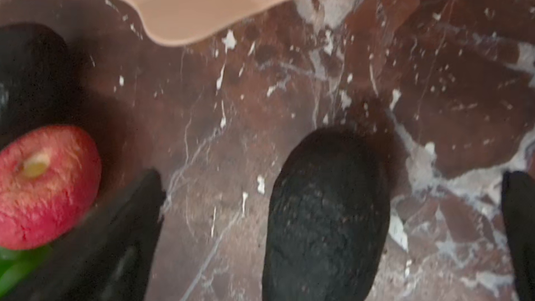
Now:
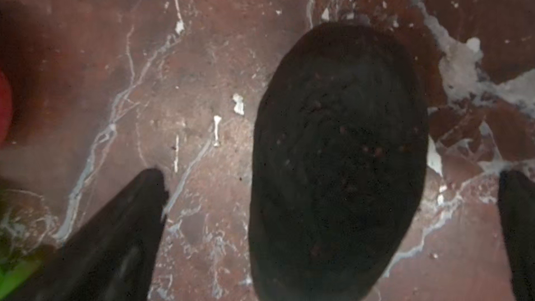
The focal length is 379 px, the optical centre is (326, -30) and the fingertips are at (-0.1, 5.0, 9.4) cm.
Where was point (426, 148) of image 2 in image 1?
[386, 224]
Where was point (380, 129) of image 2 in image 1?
[349, 204]
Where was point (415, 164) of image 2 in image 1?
[373, 232]
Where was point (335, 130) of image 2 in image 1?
[319, 205]
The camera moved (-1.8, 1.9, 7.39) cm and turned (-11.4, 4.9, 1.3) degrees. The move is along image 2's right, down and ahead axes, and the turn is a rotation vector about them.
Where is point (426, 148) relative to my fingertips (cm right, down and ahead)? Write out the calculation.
Match in image 1: (386, 224)
Lens distortion: small
With the camera's turn undone = (386, 224) rotated by (11.4, -4.9, -1.3) degrees = (353, 124)
Shift in x = 353 - 426 = -73 px
Pixels from centre = 353 - 326 = 27 px
Depth = (focal length × move right - pixels from centre × move ahead) / shift = (379 × (-1.8) - 27 × 7.39) / (-73) = (-682.2 - 199.53) / (-73) = -881.73 / (-73) = 12.1 cm
Right of the camera ≈ 3.2 cm
Down from the camera ≈ 5.3 cm
Offset = (right, down, depth) - fingertips = (3.2, 5.3, 12.1) - (-0.1, 5.0, 9.4) = (3.3, 0.3, 2.7) cm
Between the fingers? no
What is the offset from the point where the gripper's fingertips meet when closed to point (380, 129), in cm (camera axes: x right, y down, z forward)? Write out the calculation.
Match in image 1: (349, 204)
Lens distortion: small
With the camera's turn undone = (349, 204) rotated by (11.4, -4.9, -1.3) degrees = (320, 110)
Shift in x = 320 - 380 = -60 px
Pixels from centre = 320 - 326 = -6 px
Depth = (focal length × move right - pixels from centre × move ahead) / shift = (379 × (-1.8) - (-6) × 7.39) / (-60) = (-682.2 - (-44.34)) / (-60) = -637.86 / (-60) = 10.6 cm
Right of the camera ≈ 1.5 cm
Down from the camera ≈ 4.2 cm
Offset = (right, down, depth) - fingertips = (1.5, 4.2, 10.6) - (-0.1, 5.0, 9.4) = (1.6, -0.8, 1.2) cm
Between the fingers? maybe
